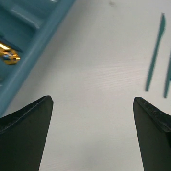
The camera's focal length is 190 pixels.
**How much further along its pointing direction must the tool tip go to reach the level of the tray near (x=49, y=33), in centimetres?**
approx. 13.1 centimetres

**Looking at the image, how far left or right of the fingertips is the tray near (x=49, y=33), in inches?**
2.5 inches to the left

